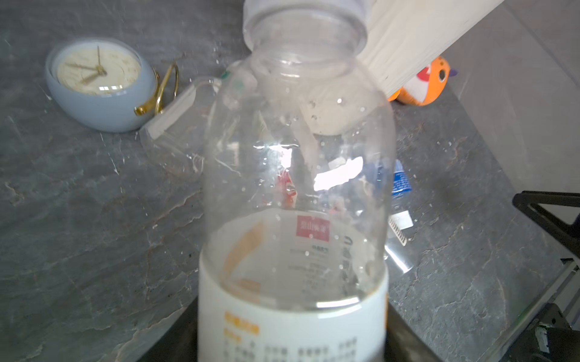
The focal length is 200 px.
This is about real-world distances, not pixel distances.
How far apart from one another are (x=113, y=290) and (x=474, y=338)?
46.1 centimetres

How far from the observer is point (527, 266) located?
41.8 cm

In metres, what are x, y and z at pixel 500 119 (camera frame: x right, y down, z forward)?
(0.614, -0.143, 0.590)

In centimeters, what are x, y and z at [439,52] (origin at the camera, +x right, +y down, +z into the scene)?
(16.9, -12.5, 22.8)

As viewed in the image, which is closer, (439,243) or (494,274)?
(439,243)

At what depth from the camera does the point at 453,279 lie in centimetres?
32.7

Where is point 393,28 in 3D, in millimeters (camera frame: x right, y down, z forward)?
(94, -122, 184)

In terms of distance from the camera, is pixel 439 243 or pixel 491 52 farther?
pixel 491 52

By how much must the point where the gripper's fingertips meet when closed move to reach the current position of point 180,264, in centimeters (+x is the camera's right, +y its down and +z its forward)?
(-10.7, 3.5, 10.7)

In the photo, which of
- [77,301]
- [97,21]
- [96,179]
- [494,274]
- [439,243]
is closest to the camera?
[77,301]

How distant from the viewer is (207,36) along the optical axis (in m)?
0.33

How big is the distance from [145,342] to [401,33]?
25.7 centimetres

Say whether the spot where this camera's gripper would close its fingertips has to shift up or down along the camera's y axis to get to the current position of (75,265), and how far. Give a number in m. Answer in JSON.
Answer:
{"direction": "down", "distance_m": 0.025}

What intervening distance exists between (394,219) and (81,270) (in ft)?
1.08

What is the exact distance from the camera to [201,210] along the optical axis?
22.7 cm

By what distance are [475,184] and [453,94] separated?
0.31 m

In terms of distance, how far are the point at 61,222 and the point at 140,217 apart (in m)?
0.06

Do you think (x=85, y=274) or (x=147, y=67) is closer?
(x=85, y=274)

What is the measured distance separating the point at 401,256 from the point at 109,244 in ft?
0.99

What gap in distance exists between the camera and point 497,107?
0.59m

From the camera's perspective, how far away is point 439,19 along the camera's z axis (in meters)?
0.18

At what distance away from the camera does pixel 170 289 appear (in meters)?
0.19

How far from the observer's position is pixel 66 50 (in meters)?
0.19

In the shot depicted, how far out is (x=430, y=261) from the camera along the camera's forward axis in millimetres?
324

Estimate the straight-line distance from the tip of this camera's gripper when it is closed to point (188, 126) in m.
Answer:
0.17

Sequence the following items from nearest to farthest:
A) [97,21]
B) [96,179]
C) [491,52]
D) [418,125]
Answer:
[96,179]
[97,21]
[418,125]
[491,52]

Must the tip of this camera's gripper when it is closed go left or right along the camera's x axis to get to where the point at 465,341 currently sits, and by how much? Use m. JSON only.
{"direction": "right", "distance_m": 0.254}
